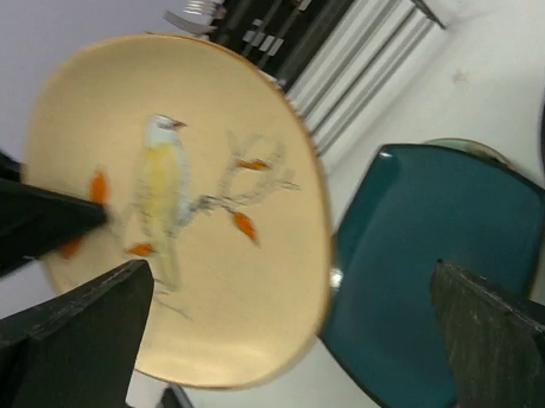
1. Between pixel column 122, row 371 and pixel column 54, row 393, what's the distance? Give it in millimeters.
About 36 mm, straight-line.
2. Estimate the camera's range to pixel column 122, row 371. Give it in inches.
Roughly 5.0 in from the viewpoint.
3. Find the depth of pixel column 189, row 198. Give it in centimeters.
It's roughly 25.6 cm from the lens.
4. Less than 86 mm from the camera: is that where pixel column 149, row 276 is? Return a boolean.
False
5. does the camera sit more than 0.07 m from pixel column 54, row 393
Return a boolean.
True
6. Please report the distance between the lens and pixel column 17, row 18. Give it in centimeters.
Roughly 68.8 cm.
